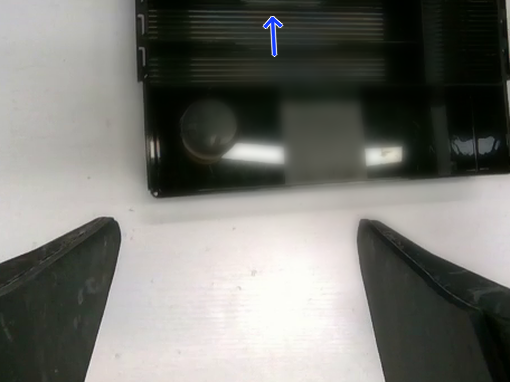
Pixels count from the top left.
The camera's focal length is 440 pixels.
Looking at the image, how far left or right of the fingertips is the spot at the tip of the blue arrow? 2.2 cm to the right
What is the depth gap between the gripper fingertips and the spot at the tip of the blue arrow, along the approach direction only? 28.9 cm
